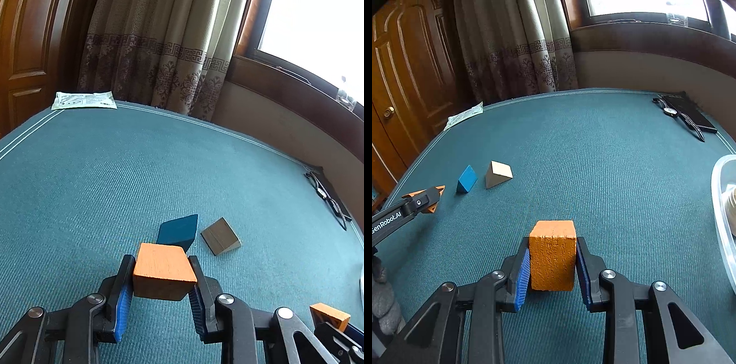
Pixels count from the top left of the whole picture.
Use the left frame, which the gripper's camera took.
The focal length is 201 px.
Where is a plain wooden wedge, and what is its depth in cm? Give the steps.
Pixel: (220, 236)
Edge pixels: (209, 247), (233, 230)
Size in pixels = √((233 - 209)² + (247 - 230)²) = 29 px
Physical size ≈ 2.8 cm
Depth = focal length · physical size / size in pixels = 201 · 2.8 / 29 = 19.4 cm
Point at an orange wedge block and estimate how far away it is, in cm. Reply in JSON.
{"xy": [163, 270], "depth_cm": 9.8}
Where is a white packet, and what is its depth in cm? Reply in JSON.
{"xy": [84, 100], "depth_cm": 38.6}
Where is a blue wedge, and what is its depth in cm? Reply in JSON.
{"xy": [179, 230], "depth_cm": 17.2}
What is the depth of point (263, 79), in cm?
49.6
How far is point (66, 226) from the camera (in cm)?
16.7
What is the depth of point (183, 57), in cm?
54.0
